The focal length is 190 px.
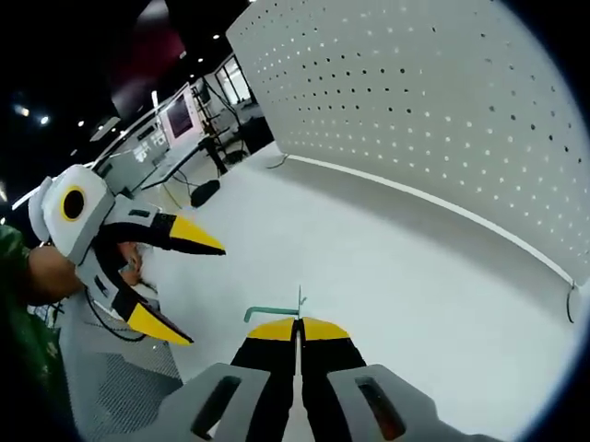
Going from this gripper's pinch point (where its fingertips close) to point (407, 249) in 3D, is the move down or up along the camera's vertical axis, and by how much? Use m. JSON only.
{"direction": "up", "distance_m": 0.031}

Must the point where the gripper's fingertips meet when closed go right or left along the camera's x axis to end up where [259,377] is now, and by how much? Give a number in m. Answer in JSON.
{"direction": "left", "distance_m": 0.024}

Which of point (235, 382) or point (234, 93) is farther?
point (234, 93)

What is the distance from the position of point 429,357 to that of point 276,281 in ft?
0.64

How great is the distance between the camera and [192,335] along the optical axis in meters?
0.21

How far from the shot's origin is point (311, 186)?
350 mm

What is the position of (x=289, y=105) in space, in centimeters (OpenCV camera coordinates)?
(-1.6, -23.5, 32.0)

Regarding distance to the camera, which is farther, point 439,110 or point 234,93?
point 234,93

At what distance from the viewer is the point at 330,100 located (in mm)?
248

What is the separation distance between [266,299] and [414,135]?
0.27 metres

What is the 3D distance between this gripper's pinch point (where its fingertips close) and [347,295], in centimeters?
7.9

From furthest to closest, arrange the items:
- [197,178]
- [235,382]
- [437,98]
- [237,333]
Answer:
[197,178] → [237,333] → [437,98] → [235,382]

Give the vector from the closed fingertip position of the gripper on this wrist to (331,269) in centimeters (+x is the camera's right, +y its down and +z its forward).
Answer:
(2.7, -0.7, 9.5)

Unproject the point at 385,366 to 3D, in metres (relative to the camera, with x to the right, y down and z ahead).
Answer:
(0.078, 0.124, 0.129)

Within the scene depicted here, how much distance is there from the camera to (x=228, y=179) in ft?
1.71

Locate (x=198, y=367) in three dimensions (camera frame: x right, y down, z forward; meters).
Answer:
(-0.126, 0.178, 0.176)

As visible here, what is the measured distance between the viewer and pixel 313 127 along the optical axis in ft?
1.06

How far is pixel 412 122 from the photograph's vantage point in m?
0.18

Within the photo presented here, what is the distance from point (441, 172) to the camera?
0.19 m

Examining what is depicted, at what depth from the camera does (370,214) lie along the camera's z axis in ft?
0.85

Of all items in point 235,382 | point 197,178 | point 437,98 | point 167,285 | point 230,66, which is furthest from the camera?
point 230,66

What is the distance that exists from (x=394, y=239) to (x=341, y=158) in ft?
0.60

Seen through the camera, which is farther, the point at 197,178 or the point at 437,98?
the point at 197,178

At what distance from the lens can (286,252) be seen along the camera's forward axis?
263 mm

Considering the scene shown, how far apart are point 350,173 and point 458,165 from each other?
19.9cm

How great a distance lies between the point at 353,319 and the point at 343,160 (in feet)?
0.87

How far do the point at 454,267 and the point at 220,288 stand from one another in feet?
0.99
